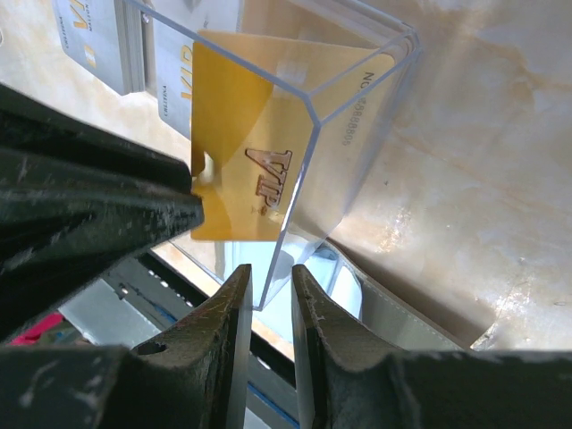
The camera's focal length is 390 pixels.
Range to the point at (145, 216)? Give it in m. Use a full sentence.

Measured from the camera, the point at (145, 216) is 0.105 m away.

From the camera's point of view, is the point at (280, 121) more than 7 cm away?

yes

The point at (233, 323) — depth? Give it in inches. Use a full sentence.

The range from the camera to the point at (233, 323) is 3.7 in.

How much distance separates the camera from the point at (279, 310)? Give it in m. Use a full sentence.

The point at (279, 310) appears at a camera distance of 0.270 m.

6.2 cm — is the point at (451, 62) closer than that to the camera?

no

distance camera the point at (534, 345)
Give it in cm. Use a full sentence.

Seen from the camera, the point at (534, 345) lies at a depth of 15.5 cm.

